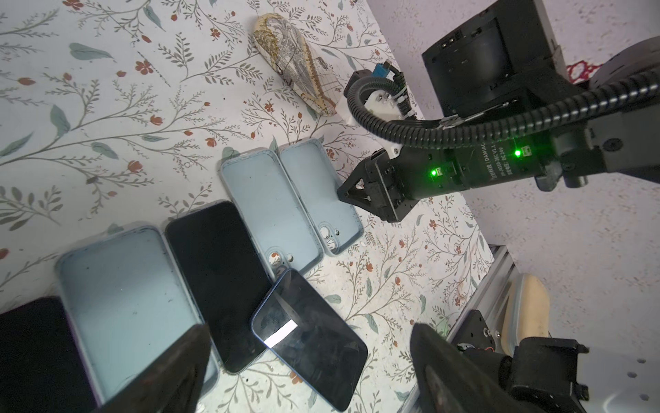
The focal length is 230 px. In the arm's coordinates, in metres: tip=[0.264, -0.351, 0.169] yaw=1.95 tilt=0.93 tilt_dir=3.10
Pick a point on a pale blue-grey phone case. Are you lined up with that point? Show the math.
Pale blue-grey phone case: at (306, 161)
Going straight down, the gripper lands at: (236, 312)
Error right in the picture ≈ 0.074 m
Error up in the picture ≈ 0.177 m
Picture right, in the arm's axes = (cos(yaw), sin(yaw)) = (cos(1.95), sin(1.95)) = (-0.370, 0.929)
Picture up, in the arm's axes = (-sin(yaw), cos(yaw)) = (-0.929, -0.370)
Move = error right · picture right + error up · picture up = 0.074 · (-0.370, 0.929) + 0.177 · (-0.929, -0.370) = (-0.192, 0.003) m
Target = tip + move = (0.264, -0.351) + (-0.192, 0.003) = (0.072, -0.348) m
Length of the move = √((-0.192)² + 0.003²) = 0.192 m
Lined up (within 0.02 m)? 0.192 ≥ 0.02, so no
